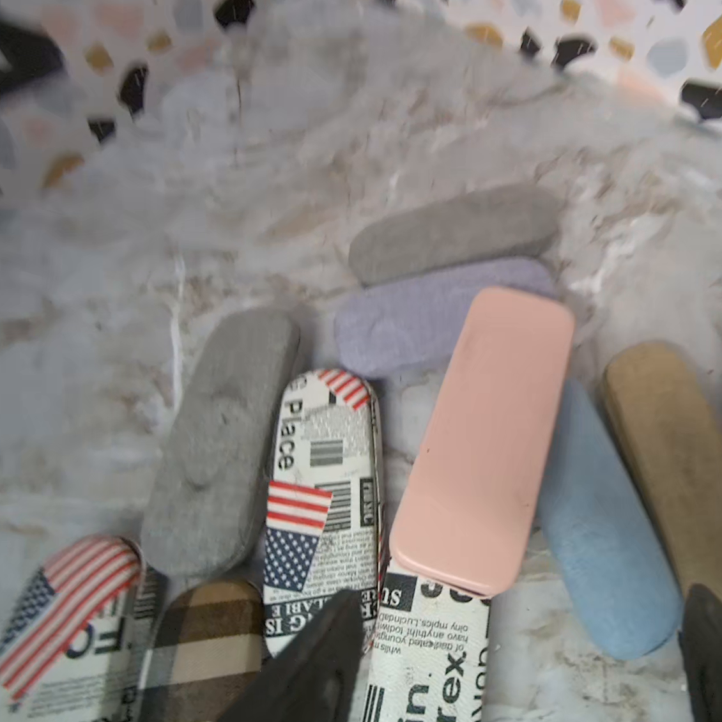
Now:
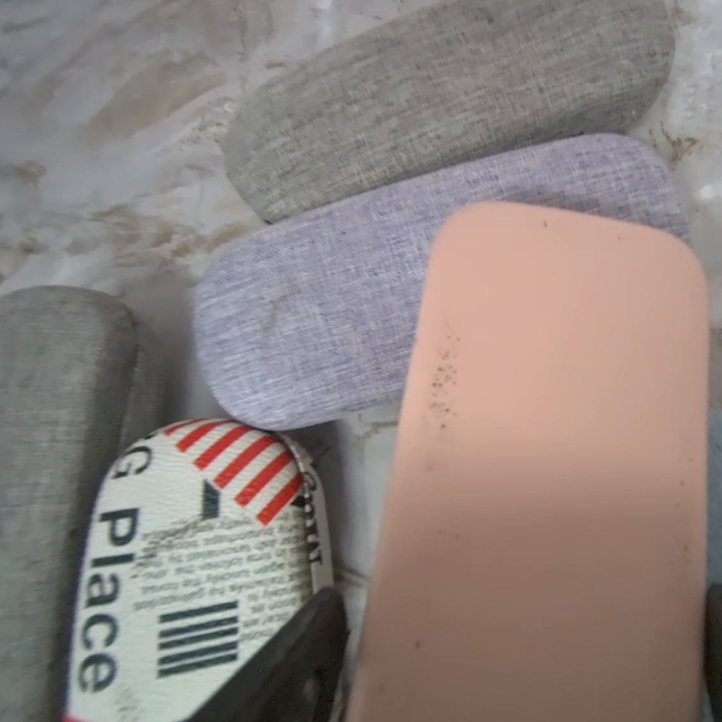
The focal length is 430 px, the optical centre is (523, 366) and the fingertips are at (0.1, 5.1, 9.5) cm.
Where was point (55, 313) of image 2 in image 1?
[269, 318]
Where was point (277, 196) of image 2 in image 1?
[374, 274]
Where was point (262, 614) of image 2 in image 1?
[353, 446]
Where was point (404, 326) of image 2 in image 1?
[428, 333]
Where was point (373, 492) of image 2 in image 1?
[405, 413]
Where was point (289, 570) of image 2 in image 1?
[364, 429]
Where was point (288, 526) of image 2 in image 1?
[364, 411]
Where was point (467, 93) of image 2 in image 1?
[464, 238]
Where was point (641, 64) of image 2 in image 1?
[540, 231]
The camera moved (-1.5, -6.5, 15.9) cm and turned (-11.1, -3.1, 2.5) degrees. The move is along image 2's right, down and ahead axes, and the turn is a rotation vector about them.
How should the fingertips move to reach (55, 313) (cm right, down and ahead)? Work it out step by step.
In image 1: (269, 318)
Lens distortion: small
With the camera's turn undone = (269, 318) rotated by (11.1, 3.1, -2.5) degrees = (287, 245)
Shift in x = 287 - 55 = 232 px
Pixels from centre = 287 - 523 = -236 px
Depth = (focal length * move right - pixels from centre * move ahead) / shift = (430 * (-1.5) - (-236) * 15.9) / 232 = (-645 - (-3752.4)) / 232 = 3107.4 / 232 = 13.4 cm
Right of the camera ≈ -14.6 cm
Down from the camera ≈ -1.5 cm
From the fingertips = (right, down, depth) - fingertips = (-14.6, -1.5, 13.4) - (0.1, 5.1, 9.5) = (-14.7, -6.6, 3.9) cm
Would closing now pinch that exact spot? no
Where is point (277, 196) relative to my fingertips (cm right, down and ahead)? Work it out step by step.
In image 1: (374, 274)
Lens distortion: small
With the camera's turn undone = (374, 274) rotated by (11.1, 3.1, -2.5) degrees = (386, 191)
Shift in x = 386 - 277 = 109 px
Pixels from centre = 386 - 523 = -137 px
Depth = (focal length * move right - pixels from centre * move ahead) / shift = (430 * (-1.5) - (-137) * 15.9) / 109 = (-645 - (-2178.3)) / 109 = 1533.3 / 109 = 14.1 cm
Right of the camera ≈ -8.1 cm
Down from the camera ≈ -5.2 cm
From the fingertips = (right, down, depth) - fingertips = (-8.1, -5.2, 14.1) - (0.1, 5.1, 9.5) = (-8.2, -10.3, 4.6) cm
Would closing now pinch that exact spot? no
